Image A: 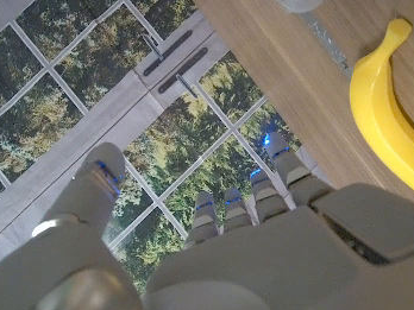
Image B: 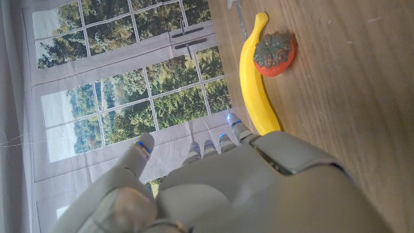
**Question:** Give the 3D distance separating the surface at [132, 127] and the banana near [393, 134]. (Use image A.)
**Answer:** Approximately 17.2 inches

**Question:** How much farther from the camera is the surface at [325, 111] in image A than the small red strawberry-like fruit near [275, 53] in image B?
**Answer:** 8.0 inches

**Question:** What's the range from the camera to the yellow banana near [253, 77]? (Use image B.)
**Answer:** Approximately 9.2 inches

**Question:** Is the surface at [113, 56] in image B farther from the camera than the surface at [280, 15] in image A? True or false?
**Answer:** True

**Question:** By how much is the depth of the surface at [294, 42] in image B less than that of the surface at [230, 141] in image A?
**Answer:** 14.5 inches

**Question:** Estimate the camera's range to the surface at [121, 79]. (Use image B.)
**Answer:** Approximately 21.4 inches

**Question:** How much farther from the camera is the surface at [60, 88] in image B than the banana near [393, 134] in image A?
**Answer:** 12.7 inches

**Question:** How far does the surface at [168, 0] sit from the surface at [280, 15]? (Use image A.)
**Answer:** Approximately 12.6 inches

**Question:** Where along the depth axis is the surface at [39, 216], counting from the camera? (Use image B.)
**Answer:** Approximately 19.2 inches

